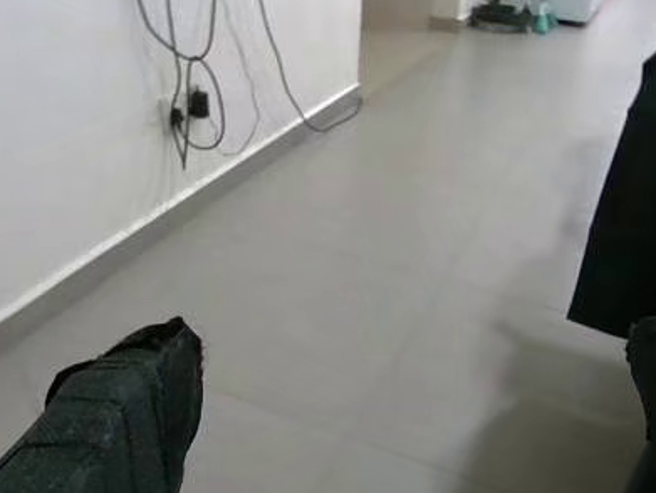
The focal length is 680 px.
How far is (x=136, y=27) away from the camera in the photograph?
140.3 centimetres

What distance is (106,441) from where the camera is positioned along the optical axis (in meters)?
0.071

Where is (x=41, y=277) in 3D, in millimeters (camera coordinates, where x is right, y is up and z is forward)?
(-551, -62, 1334)

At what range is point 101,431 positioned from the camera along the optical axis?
7.2 centimetres

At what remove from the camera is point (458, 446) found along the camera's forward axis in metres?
1.089

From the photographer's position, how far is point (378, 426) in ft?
3.691

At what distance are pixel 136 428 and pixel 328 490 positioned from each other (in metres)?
0.996

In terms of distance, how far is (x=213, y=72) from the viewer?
1.664 metres

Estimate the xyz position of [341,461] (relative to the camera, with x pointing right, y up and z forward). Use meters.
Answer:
(0.022, -0.340, 1.056)

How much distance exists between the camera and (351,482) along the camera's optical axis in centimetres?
102.5

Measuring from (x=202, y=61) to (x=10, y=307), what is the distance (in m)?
0.702

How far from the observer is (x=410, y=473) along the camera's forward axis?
3.410 feet

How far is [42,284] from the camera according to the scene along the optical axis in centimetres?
134.2

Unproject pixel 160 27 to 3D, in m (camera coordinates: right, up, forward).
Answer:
(-0.349, 0.456, 1.462)
